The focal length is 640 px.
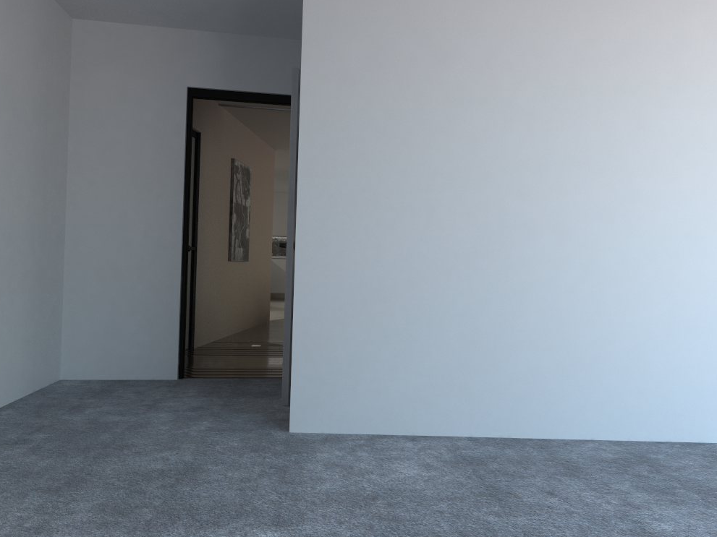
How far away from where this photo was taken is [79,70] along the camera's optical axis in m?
4.64

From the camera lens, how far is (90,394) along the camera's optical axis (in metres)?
4.18

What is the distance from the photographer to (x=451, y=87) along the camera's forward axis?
126 inches

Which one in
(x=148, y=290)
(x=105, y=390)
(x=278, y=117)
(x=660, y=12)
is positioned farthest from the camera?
(x=278, y=117)

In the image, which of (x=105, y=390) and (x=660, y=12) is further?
(x=105, y=390)

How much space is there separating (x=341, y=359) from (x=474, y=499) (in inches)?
44.4

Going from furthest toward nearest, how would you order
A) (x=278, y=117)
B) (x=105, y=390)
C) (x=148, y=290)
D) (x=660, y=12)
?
(x=278, y=117) → (x=148, y=290) → (x=105, y=390) → (x=660, y=12)

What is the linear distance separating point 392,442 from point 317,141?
1.55 metres

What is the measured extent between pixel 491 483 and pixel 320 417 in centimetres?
105

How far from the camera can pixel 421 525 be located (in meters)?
2.11

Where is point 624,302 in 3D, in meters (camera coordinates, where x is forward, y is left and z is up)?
(3.13, -1.36, -0.17)

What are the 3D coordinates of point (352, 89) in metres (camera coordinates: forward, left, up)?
(3.25, 0.03, 0.91)

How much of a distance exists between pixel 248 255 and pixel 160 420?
472 cm

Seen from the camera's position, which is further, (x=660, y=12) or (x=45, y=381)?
(x=45, y=381)

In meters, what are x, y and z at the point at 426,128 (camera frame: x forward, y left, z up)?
(3.22, -0.35, 0.71)

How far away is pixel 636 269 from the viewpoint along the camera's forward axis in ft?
10.3

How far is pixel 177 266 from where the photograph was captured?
4.70m

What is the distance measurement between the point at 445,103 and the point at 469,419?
1.62 metres

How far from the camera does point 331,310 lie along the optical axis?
10.7 ft

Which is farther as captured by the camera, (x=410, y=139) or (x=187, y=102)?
(x=187, y=102)

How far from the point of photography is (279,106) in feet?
22.4

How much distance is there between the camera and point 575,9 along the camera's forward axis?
10.3ft

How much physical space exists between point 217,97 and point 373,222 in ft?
6.91
